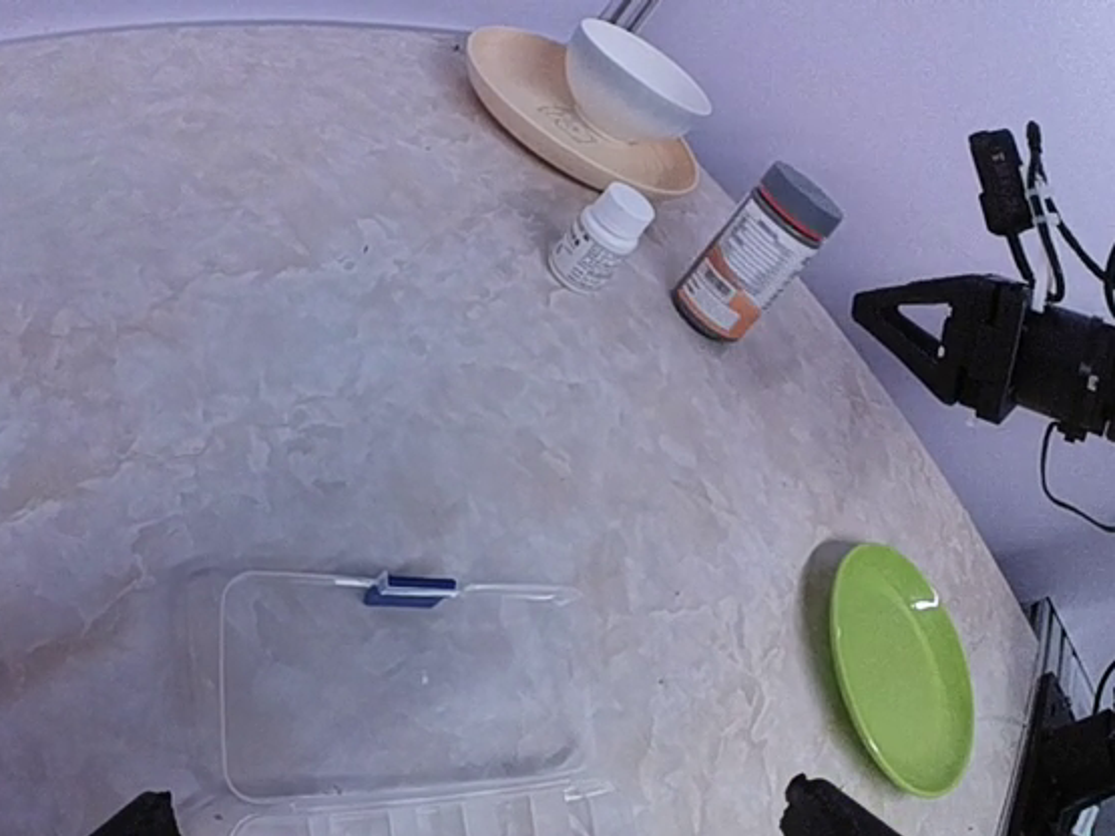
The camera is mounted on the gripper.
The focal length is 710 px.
Which is nearer the right edge of the frame, the small white bottle @ (x=603, y=236) or the grey cap @ (x=786, y=185)?
(A) the small white bottle (B) the grey cap
=> B
Say someone nudges the grey cap @ (x=786, y=185) straight toward the middle of the picture. Would it slide right or left?
(A) right (B) left
=> B
